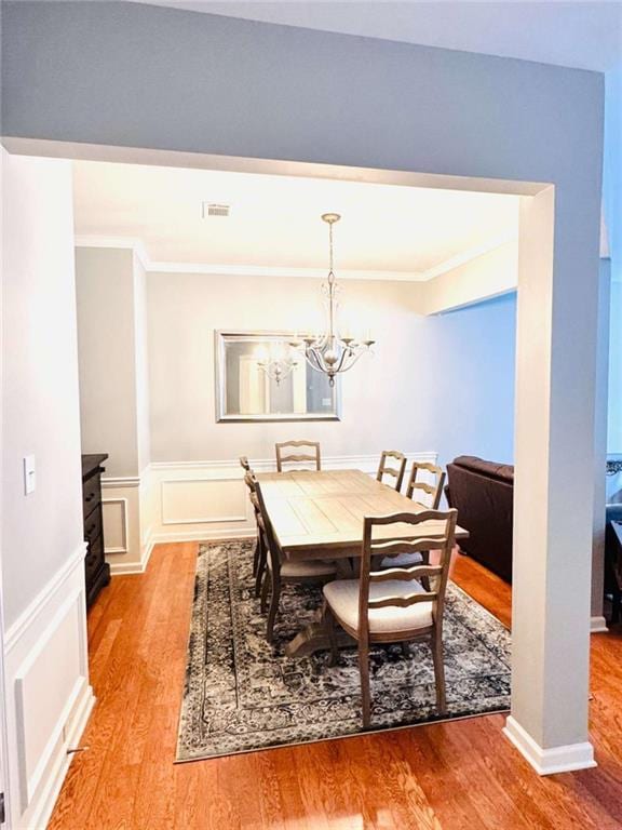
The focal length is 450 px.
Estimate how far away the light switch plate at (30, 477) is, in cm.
156.5
